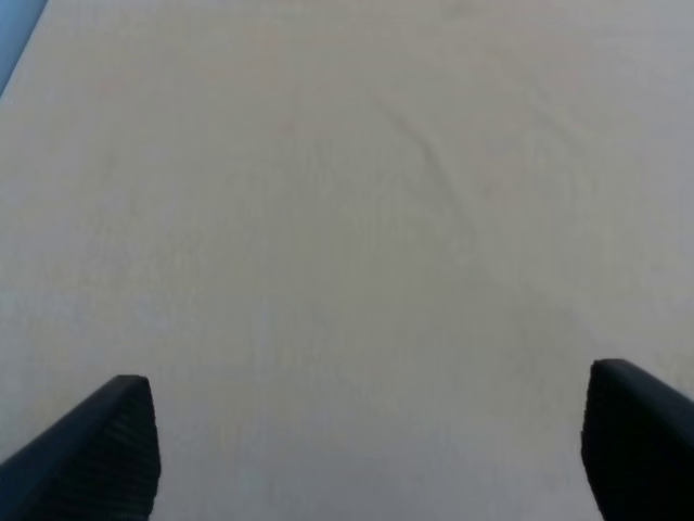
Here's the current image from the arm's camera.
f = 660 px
**Estimate the distance from the camera to the surface at column 207, row 245.
Options: 1.288 m | 0.740 m | 0.426 m**
0.426 m

**Tell me the distance from the viewpoint to the surface at column 145, row 143.
Options: 0.772 m | 0.469 m | 0.285 m**
0.469 m

**Estimate depth: the surface at column 435, row 110.
Options: 0.500 m | 0.861 m | 0.290 m**
0.500 m

**The surface at column 279, row 326 and the surface at column 126, row 88: which one is nearer to the camera?
Options: the surface at column 279, row 326 | the surface at column 126, row 88**
the surface at column 279, row 326

**The surface at column 119, row 70 is how far from the camera?
Options: 0.922 m | 0.279 m | 0.507 m | 1.676 m**
0.507 m

**how far away is the surface at column 266, row 365 from the camera in this shot
Options: 0.702 m | 0.383 m | 0.114 m | 0.209 m**
0.383 m

